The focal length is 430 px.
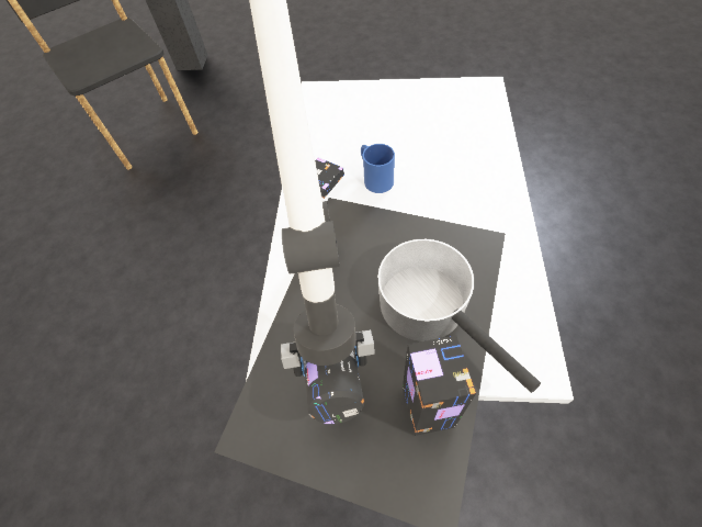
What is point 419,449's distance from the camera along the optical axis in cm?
70.6

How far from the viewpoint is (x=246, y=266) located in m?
1.82

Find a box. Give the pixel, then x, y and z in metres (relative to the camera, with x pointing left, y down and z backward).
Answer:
[437, 384], at (-0.112, 0.158, -0.559)

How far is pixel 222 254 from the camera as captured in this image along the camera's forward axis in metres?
1.86

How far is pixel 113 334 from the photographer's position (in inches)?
66.36

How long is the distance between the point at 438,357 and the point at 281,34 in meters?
0.44

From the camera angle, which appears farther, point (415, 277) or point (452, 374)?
point (415, 277)

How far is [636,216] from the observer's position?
1.82 m

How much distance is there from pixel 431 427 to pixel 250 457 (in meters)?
0.30

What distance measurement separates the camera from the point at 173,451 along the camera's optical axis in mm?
1434

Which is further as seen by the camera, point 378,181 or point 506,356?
point 378,181

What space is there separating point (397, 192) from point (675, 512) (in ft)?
4.08

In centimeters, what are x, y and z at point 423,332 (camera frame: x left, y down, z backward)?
(-13.0, 12.2, -76.7)

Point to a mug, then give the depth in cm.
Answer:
(378, 174), 95.7 cm

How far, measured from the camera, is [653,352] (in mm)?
1504

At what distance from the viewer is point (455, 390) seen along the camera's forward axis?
21.81 inches

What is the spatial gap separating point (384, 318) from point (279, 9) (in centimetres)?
54.8

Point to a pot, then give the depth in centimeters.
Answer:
(436, 293), 85.3 centimeters

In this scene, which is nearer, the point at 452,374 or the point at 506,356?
the point at 452,374

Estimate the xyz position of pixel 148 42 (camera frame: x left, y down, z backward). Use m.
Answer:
(0.923, -1.008, -1.959)
